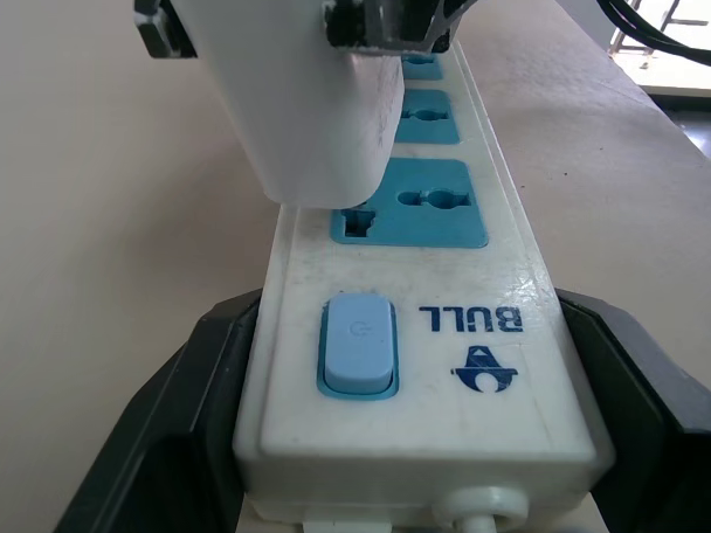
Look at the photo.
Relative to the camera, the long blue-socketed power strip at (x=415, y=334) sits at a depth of 7.9cm.
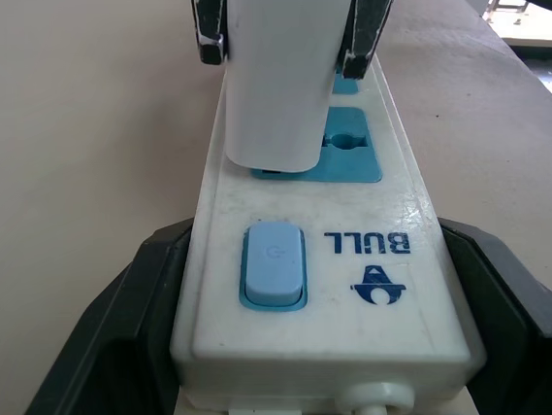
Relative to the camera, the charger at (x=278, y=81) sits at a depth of 7.5cm.
